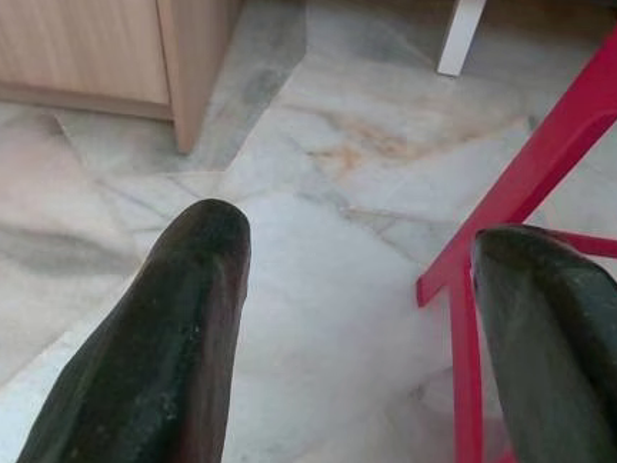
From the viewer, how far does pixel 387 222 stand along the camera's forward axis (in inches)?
30.63

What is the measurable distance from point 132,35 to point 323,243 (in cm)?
33.9

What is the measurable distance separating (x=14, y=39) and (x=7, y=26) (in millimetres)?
19

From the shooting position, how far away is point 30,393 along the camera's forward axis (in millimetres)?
612

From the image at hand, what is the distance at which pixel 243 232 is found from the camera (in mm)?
97

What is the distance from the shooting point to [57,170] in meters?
0.781

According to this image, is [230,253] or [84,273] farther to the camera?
[84,273]

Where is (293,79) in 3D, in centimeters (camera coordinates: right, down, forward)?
(-2.5, -24.5, 92.6)

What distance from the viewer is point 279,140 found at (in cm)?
84.6

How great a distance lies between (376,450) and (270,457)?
0.109 metres

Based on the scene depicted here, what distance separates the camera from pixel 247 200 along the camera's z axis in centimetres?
77.7

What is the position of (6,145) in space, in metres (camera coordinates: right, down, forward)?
(-0.416, -0.119, 0.798)

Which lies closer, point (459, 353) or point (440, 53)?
point (459, 353)

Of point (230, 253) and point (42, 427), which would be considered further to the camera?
point (230, 253)

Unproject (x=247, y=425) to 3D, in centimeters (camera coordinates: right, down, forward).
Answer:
(-6.3, 20.0, 61.0)

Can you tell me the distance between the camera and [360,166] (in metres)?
0.831

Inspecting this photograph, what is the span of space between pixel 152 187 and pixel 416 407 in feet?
1.422

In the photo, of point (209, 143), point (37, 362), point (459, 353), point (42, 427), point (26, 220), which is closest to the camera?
point (42, 427)

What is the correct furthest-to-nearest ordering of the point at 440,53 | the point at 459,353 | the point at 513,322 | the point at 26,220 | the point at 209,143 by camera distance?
the point at 440,53 → the point at 209,143 → the point at 26,220 → the point at 459,353 → the point at 513,322

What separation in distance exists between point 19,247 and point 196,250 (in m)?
0.715

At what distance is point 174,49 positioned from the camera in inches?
26.20

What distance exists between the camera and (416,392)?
25.42 inches

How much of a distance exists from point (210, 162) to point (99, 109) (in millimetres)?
167
